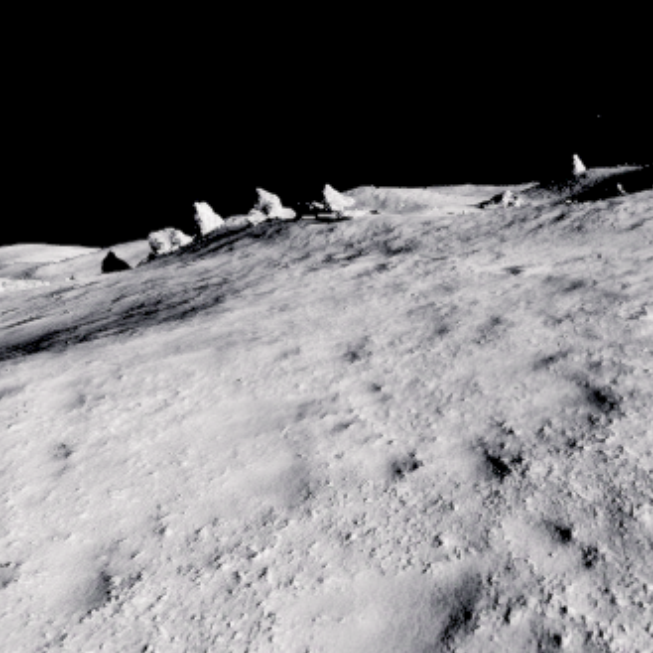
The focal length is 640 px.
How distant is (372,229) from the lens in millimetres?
33498

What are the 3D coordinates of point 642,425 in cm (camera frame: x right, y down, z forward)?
(376, 118, 711)

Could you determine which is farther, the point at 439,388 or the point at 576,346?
the point at 576,346

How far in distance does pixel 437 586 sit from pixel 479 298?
9961 millimetres

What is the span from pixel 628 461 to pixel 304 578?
369 centimetres

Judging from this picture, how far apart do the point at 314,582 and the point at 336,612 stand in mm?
426

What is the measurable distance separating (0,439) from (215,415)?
8.55 ft

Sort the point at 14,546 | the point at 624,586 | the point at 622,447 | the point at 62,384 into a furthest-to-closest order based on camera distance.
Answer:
the point at 62,384 > the point at 622,447 > the point at 14,546 > the point at 624,586

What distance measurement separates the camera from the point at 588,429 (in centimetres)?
722

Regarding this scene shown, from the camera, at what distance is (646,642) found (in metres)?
4.08

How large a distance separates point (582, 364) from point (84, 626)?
24.4 feet

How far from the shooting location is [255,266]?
26466 mm

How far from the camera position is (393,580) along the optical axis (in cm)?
513

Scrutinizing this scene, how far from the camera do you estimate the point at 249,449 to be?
25.0ft

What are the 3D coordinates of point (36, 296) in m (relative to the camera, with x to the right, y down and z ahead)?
(-11.23, -0.91, 26.91)

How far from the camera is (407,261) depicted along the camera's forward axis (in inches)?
902

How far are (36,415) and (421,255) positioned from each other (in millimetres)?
18344

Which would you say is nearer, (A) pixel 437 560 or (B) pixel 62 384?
(A) pixel 437 560

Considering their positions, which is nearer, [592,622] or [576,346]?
[592,622]

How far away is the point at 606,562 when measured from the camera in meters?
4.93

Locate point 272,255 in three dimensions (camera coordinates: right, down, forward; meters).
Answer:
(-2.27, -3.01, 30.14)

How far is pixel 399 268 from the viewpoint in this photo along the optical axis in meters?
20.6

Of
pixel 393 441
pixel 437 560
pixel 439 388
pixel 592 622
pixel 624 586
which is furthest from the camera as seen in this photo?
pixel 439 388
